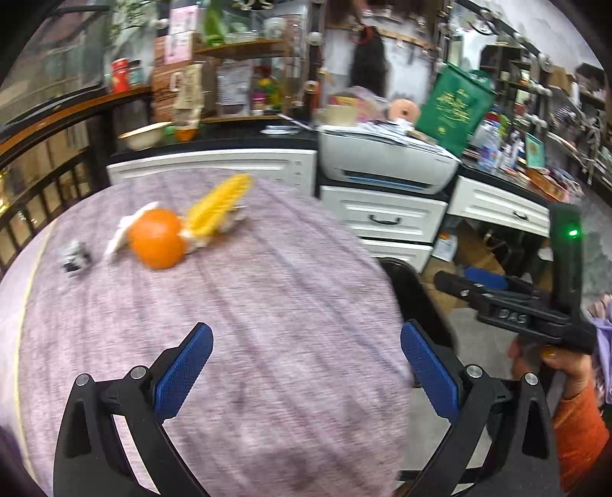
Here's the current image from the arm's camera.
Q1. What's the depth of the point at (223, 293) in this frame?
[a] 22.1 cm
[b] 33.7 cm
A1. [a]

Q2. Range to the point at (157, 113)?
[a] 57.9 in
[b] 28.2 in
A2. [b]

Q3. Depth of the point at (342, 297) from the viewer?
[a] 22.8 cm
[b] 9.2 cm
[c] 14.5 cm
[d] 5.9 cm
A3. [a]

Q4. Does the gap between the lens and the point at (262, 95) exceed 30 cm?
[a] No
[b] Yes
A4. [b]

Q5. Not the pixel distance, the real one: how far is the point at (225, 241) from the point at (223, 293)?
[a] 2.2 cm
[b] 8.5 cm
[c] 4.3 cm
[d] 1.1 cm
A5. [b]

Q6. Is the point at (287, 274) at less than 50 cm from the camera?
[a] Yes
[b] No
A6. [a]

